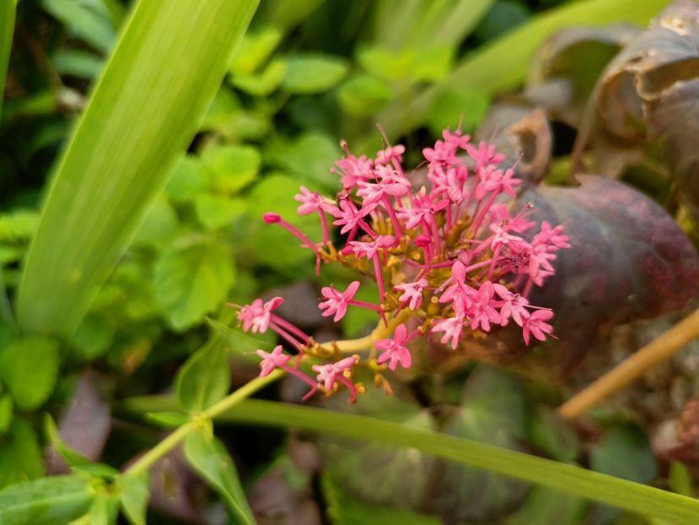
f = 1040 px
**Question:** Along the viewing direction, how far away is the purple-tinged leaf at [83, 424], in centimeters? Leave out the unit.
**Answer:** 21.8

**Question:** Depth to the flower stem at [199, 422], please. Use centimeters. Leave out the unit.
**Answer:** 18.6

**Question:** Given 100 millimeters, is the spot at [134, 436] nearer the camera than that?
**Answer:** no

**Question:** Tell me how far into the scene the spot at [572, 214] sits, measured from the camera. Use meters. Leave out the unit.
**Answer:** 0.191

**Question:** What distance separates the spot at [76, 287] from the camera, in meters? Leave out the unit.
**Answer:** 0.219

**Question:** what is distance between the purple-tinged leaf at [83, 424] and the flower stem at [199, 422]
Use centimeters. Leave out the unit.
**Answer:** 4.4

